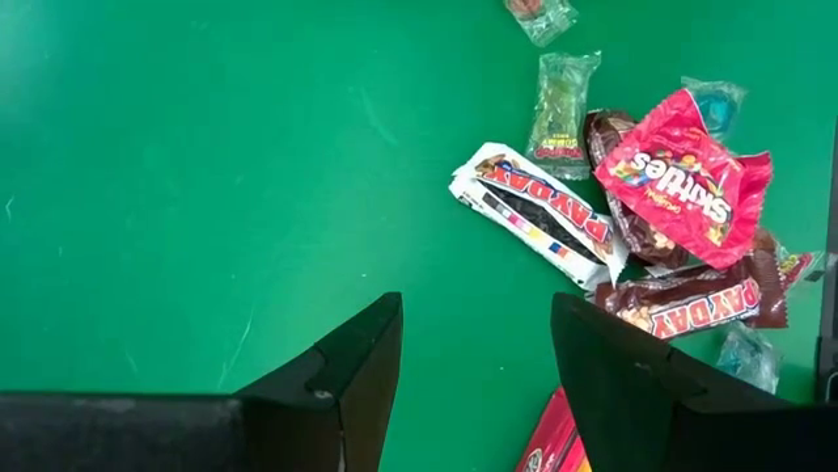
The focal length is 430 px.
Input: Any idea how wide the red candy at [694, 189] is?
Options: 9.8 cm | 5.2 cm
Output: 5.2 cm
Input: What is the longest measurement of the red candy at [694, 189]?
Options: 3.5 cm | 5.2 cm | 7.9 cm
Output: 7.9 cm
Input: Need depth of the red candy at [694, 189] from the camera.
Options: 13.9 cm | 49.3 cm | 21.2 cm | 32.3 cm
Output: 21.2 cm
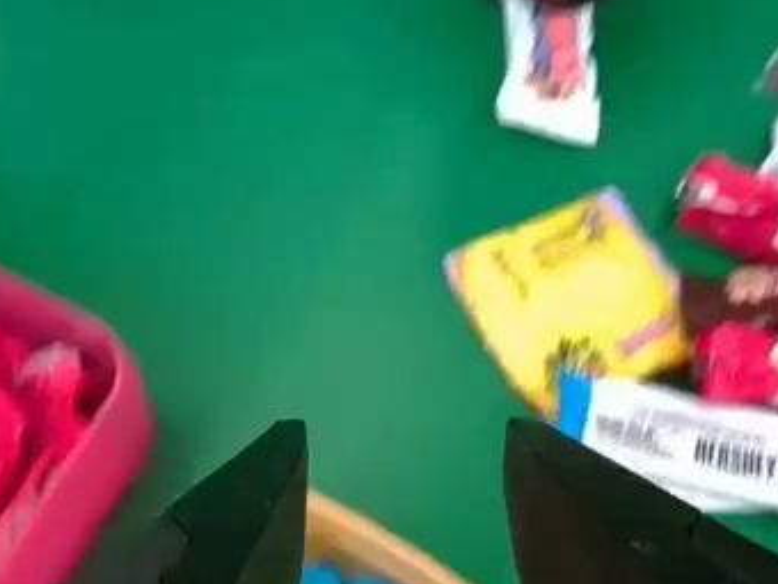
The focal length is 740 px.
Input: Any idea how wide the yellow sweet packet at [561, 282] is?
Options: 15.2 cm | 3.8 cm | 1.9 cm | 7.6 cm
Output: 7.6 cm
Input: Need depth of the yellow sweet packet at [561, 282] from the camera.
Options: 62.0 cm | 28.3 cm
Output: 28.3 cm
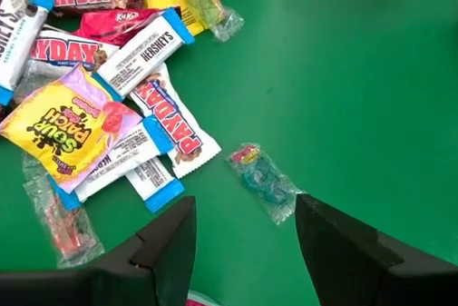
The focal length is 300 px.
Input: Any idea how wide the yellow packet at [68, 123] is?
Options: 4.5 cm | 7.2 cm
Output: 7.2 cm
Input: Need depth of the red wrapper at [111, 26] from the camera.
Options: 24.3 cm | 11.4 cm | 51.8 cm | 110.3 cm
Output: 24.3 cm
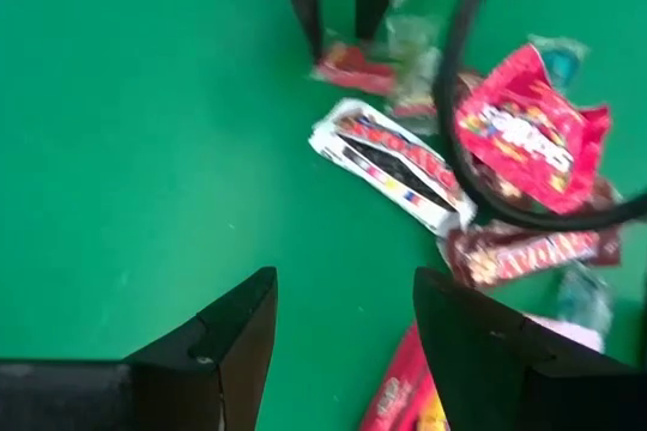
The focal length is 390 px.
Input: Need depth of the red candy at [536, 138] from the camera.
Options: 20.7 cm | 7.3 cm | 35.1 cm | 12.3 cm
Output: 20.7 cm
